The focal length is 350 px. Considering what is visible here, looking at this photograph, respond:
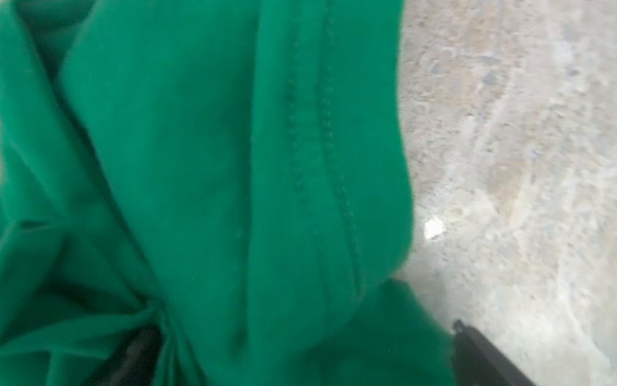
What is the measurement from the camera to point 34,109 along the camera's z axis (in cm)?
7.6

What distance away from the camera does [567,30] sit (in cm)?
11.3

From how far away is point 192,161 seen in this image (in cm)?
7.2

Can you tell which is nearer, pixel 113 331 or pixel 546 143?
pixel 113 331

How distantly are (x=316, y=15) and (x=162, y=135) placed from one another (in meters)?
0.039

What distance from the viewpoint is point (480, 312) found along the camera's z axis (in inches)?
5.44

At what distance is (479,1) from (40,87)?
13.1 centimetres

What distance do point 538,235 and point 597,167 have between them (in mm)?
30

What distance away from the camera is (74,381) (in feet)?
0.294

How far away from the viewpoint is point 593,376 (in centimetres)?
14.1

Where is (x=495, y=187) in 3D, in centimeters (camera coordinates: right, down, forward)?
(6.8, -0.2, 12.7)

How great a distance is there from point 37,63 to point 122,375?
0.068 metres

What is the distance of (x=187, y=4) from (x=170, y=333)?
7.0 centimetres

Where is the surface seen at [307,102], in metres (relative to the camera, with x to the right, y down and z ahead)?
(0.000, -0.017, 0.068)

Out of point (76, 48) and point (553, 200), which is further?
point (553, 200)

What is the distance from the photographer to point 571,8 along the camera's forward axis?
111 millimetres

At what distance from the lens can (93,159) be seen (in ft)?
0.265

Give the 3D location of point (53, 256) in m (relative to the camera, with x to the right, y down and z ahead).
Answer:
(-0.060, 0.014, 0.085)

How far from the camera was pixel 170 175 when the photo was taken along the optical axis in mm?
72

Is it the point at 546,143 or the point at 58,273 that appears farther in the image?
the point at 546,143

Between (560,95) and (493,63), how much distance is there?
0.026 meters
